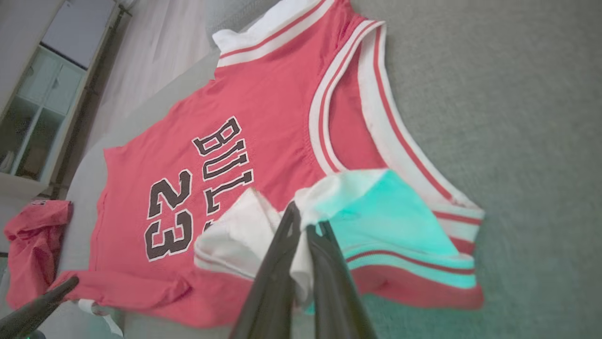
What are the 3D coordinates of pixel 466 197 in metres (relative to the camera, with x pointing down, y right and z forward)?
(0.005, 0.091, 0.126)

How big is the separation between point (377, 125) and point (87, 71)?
102.14 inches

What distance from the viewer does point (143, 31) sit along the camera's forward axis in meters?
1.952

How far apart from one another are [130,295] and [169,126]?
0.684ft

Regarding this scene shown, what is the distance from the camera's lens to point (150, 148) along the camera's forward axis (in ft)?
1.056

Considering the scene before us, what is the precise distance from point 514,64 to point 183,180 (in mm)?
293

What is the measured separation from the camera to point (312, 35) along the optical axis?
215 mm

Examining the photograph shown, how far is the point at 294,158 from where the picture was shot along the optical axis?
186mm

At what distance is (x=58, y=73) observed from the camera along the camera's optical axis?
5.343 ft

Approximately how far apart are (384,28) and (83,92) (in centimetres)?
245.4

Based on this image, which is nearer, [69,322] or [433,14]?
[433,14]

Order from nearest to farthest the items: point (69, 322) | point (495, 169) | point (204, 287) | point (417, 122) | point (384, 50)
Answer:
point (495, 169)
point (417, 122)
point (384, 50)
point (204, 287)
point (69, 322)

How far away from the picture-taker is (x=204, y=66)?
1.077ft

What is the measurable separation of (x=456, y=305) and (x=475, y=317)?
1.1cm

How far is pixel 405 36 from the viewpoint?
0.172 m

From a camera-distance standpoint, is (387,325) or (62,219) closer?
(387,325)

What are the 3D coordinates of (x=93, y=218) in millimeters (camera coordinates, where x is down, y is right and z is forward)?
(49, -343, 371)

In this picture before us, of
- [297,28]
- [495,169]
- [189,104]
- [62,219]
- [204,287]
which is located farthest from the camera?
[62,219]

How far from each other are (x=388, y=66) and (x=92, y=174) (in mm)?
552

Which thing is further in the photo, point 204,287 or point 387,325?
point 204,287

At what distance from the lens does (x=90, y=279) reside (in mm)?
256

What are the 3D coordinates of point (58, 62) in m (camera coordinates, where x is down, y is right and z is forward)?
(-0.945, -1.835, 1.636)

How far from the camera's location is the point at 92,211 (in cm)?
38.4
